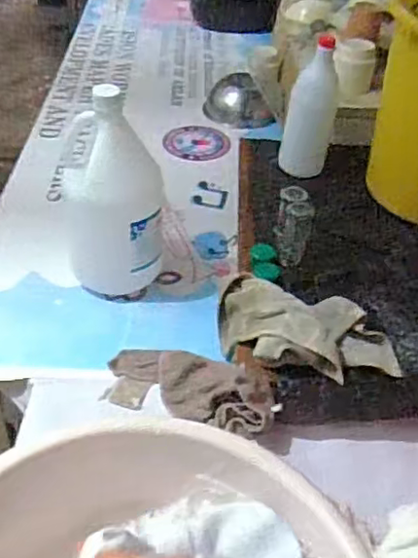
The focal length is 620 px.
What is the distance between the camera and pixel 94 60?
1.774 meters

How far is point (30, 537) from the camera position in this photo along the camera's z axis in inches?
24.48

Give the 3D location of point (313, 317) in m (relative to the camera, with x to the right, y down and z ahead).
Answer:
(0.141, 0.053, 0.828)

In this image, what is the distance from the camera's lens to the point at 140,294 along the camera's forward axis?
1.005 m

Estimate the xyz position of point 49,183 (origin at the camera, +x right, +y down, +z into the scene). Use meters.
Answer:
(-0.324, -0.192, 1.258)

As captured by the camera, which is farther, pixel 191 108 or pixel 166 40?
pixel 166 40

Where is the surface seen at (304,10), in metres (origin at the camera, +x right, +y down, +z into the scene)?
(0.235, -0.658, 1.538)

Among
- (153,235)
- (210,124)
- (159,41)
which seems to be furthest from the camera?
(159,41)

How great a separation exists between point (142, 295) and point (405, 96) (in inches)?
21.29

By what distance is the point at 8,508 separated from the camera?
2.009ft

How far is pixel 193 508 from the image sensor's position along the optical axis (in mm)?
644

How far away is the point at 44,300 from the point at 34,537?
17.94 inches

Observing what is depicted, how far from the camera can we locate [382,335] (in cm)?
86.2

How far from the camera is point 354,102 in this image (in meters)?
1.237

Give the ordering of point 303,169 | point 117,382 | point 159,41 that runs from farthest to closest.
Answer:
point 159,41, point 303,169, point 117,382

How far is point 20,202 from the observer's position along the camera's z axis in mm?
1212

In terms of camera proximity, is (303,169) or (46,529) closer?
(46,529)

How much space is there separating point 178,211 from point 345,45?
47.3cm

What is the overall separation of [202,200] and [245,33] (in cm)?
92.4

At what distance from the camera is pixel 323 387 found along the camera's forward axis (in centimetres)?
81.1

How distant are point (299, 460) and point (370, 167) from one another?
590 millimetres

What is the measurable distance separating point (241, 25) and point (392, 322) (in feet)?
4.348
